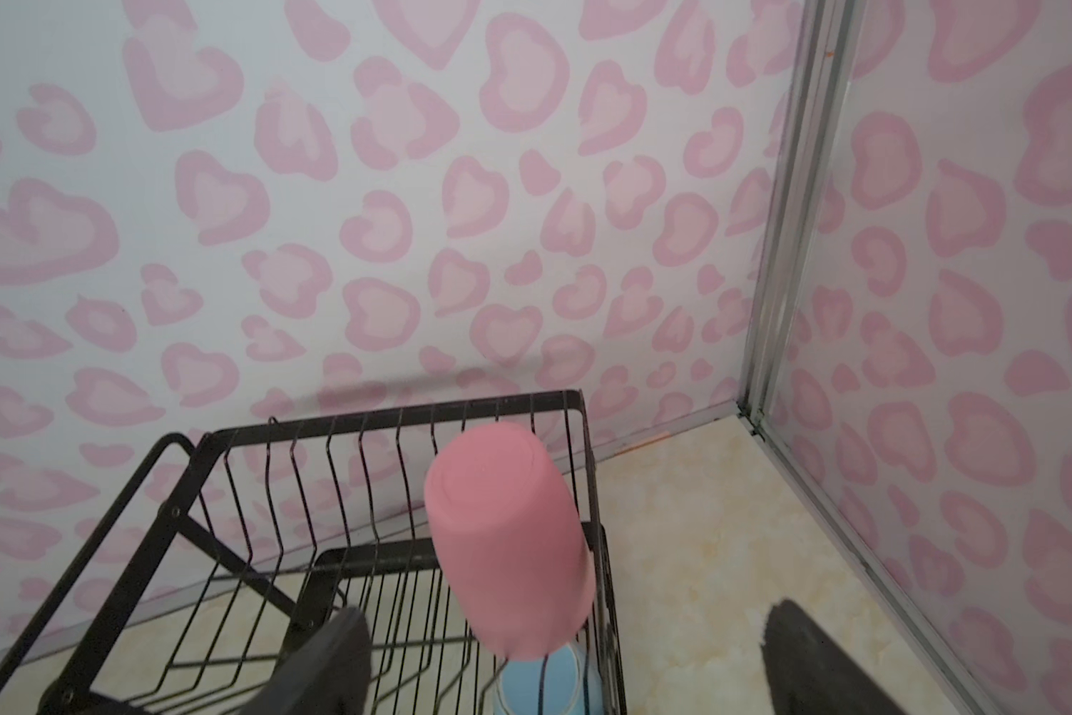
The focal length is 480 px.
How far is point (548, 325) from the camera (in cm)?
49.4
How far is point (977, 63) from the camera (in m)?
0.309
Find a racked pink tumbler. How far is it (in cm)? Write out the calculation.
Position in the image: (516, 560)
Opposite edges: (472, 428), (546, 654)
Apparent size = sqrt((546 - 472)^2 + (654 - 428)^2) = 238 px
Real size ≈ 11.6 cm
Distance from the camera = focal length * real size / apparent size = 480 * 11.6 / 238 = 23.4 cm
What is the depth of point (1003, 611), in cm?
39.4
